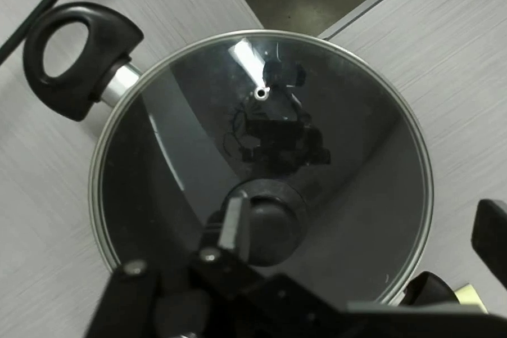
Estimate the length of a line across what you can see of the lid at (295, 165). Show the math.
Physical size ≈ 23.2 cm
Edge pixels: (103, 132), (431, 190)
Apparent size = √((431 - 103)² + (190 - 132)²) = 333 px
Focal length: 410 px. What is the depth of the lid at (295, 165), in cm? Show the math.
Distance from the camera = focal length × physical size / apparent size = 410 × 23.2 / 333 = 28.6 cm
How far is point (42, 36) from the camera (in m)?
0.266
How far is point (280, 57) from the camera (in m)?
0.263
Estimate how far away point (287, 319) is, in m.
0.085
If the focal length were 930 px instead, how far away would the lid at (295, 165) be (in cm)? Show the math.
Distance from the camera = focal length × physical size / apparent size = 930 × 23.2 / 333 = 64.8 cm
